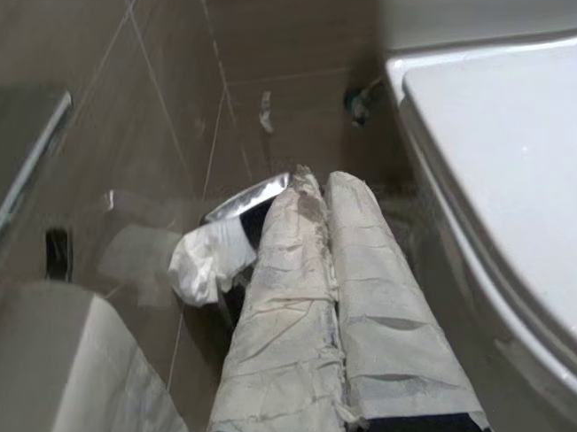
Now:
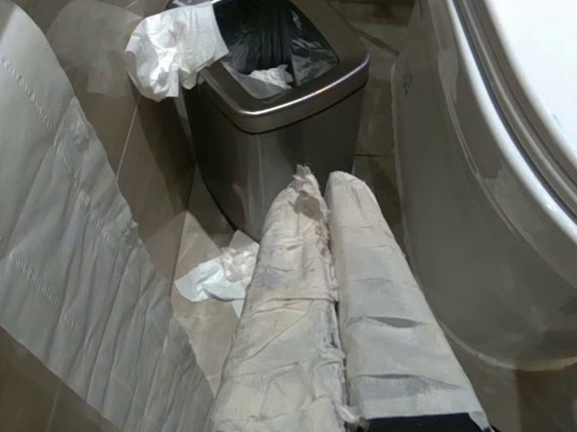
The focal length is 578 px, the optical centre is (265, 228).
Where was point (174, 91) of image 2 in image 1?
[213, 296]
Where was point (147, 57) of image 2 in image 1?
[188, 270]
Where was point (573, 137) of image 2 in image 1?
[565, 307]
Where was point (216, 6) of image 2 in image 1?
[242, 216]
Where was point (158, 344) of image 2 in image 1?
out of view
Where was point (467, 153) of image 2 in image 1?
[481, 324]
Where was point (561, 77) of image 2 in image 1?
[543, 254]
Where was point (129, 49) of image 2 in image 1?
[172, 267]
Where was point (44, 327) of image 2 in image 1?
out of view
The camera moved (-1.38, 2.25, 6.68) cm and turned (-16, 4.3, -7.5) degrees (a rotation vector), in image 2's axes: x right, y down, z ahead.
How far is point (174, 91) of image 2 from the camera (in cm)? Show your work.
In image 1: (213, 296)
Lens distortion: small
With the camera's turn undone = (213, 296) rotated by (16, -4.3, 7.5) degrees = (170, 123)
Shift in y = 123 − 91 = 32 px
Pixels from centre = 123 − 228 = -105 px
Depth = (focal length × move down − pixels from centre × move ahead) / shift = (578 × 2.25 − (-105) × 6.68) / 32 = (1300.5 − (-701.4)) / 32 = 2001.9 / 32 = 62.6 cm
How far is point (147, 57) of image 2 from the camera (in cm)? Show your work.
In image 1: (188, 270)
Lens distortion: small
With the camera's turn undone = (188, 270) rotated by (16, -4.3, 7.5) degrees = (147, 93)
Shift in y = 93 − 57 = 36 px
Pixels from centre = 93 − 228 = -135 px
Depth = (focal length × move down − pixels from centre × move ahead) / shift = (578 × 2.25 − (-135) × 6.68) / 36 = (1300.5 − (-901.8)) / 36 = 2202.3 / 36 = 61.2 cm
